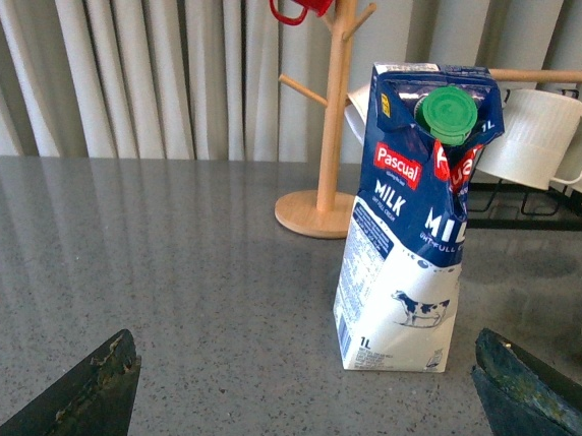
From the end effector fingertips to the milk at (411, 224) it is 6.2 in.
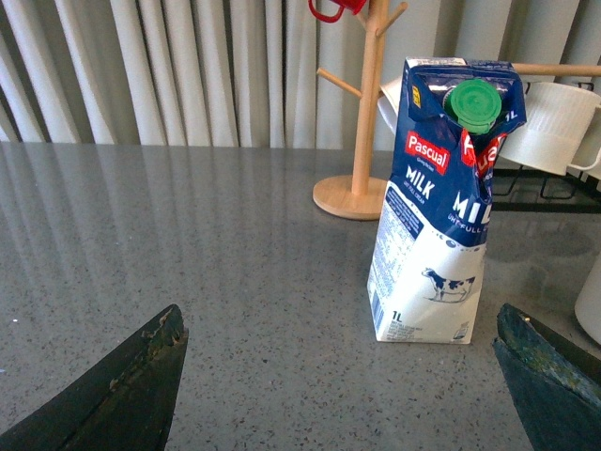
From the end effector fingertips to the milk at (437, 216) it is 6.1 in.
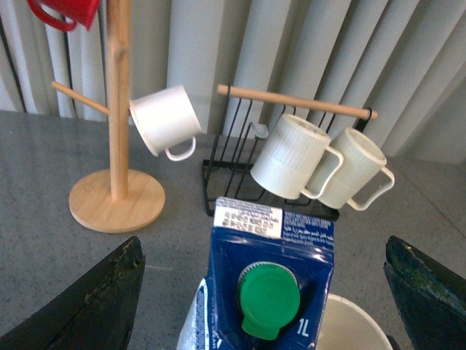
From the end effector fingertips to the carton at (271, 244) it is 2.1 in.
